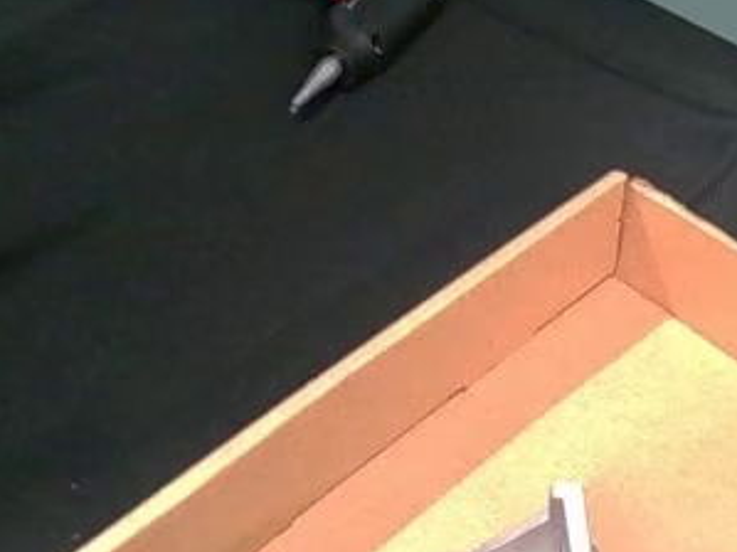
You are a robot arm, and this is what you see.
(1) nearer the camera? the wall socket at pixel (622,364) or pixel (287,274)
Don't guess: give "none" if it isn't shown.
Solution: none
